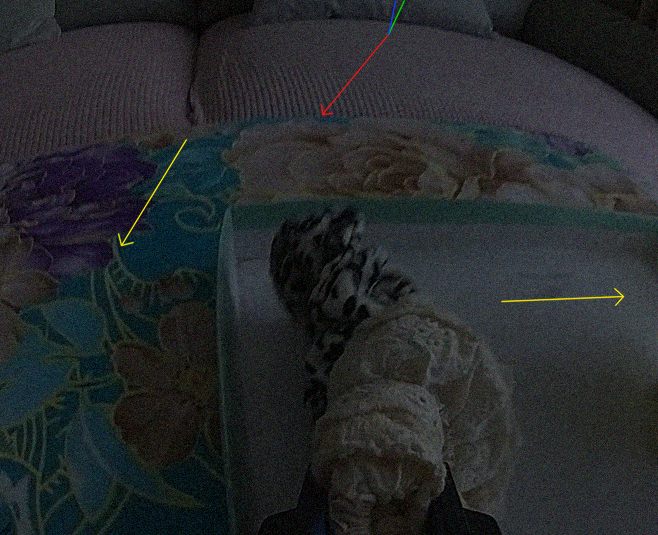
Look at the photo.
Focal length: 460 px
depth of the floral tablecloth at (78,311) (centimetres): 17.9
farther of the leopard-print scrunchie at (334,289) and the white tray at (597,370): white tray
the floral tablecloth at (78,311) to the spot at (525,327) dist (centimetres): 20.0
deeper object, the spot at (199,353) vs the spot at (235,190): spot at (235,190)
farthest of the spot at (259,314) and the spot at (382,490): spot at (259,314)
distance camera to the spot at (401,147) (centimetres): 31.6
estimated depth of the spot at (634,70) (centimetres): 69.0
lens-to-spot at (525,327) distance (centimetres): 19.0
